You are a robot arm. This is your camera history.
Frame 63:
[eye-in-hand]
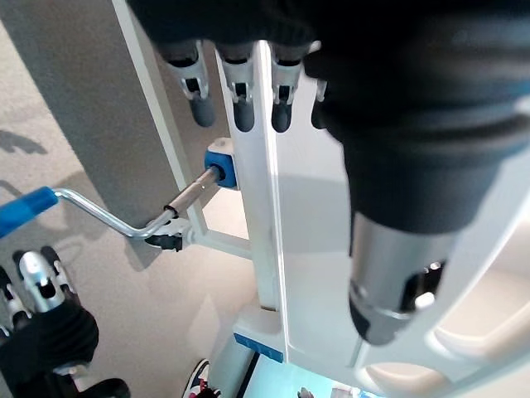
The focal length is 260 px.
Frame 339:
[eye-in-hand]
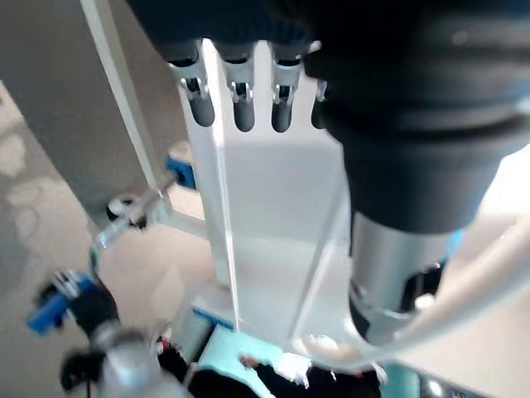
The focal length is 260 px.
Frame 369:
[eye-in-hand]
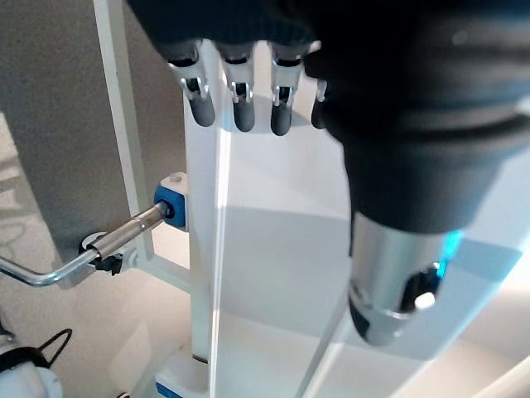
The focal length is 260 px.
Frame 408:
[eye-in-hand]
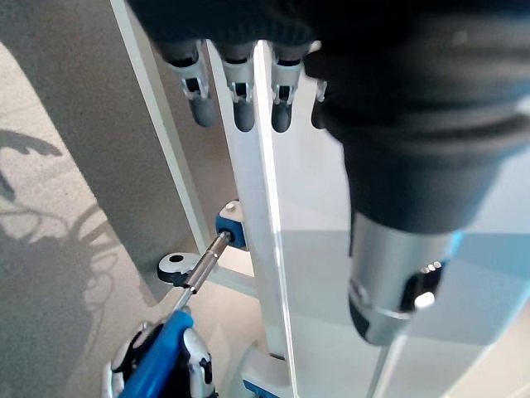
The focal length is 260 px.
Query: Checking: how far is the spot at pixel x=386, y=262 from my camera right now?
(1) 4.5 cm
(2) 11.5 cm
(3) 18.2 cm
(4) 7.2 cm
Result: 4
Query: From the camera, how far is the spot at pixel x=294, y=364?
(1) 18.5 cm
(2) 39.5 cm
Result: 2
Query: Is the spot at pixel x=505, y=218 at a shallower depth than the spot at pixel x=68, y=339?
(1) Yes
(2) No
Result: 1
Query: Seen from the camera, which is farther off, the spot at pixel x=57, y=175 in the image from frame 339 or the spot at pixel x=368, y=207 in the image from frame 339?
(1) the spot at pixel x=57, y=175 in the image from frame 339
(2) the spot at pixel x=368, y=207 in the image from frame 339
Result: 1
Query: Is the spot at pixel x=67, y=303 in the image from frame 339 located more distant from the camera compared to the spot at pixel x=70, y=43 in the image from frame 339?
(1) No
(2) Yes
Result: 1
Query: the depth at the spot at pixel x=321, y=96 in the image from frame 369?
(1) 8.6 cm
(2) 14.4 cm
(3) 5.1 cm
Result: 2
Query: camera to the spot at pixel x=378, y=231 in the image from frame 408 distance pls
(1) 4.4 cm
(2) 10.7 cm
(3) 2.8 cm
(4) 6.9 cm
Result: 4
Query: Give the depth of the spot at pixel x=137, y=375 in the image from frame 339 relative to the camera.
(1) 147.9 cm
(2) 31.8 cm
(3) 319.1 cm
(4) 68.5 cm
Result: 2
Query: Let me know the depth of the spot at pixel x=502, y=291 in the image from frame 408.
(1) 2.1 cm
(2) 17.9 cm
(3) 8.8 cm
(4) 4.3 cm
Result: 2
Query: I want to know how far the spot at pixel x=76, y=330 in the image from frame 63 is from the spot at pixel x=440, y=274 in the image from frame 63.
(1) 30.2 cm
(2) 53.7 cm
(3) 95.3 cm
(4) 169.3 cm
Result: 1
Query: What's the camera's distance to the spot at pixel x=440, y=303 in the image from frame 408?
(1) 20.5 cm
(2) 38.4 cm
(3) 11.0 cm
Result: 1
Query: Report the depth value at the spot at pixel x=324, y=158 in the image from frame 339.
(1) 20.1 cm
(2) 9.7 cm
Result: 1
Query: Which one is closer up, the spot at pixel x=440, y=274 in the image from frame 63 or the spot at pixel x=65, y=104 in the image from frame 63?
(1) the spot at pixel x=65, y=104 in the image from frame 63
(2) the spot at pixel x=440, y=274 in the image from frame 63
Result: 2
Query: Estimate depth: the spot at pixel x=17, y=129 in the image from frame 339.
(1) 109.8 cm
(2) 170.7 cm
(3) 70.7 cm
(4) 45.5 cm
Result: 4
